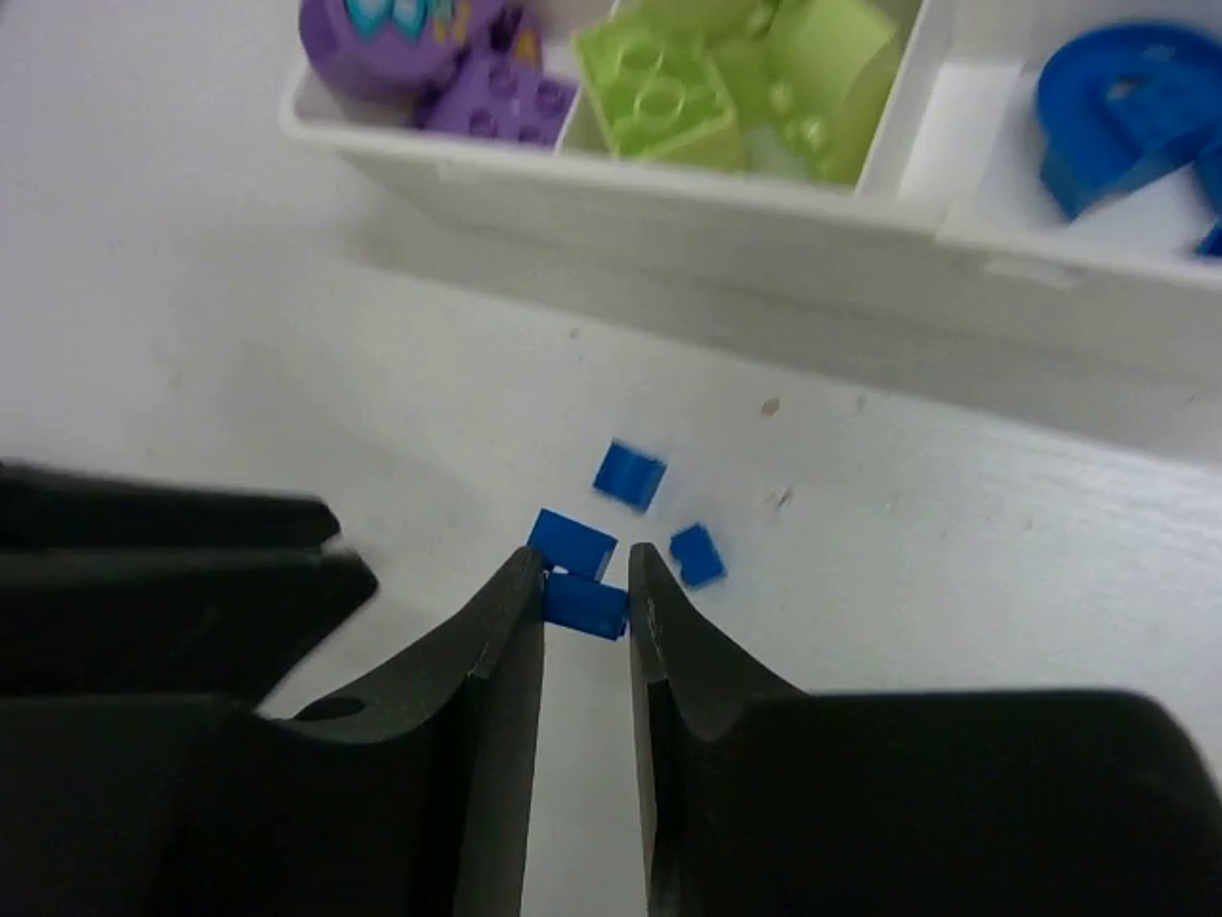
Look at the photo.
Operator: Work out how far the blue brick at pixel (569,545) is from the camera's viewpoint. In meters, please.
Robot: Somewhere near 0.149 m.
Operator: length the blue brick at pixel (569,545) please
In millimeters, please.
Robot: It's about 16 mm long.
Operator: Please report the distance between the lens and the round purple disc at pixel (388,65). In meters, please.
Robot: About 0.217 m.
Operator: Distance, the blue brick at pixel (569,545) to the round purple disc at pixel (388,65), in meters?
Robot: Approximately 0.158 m.
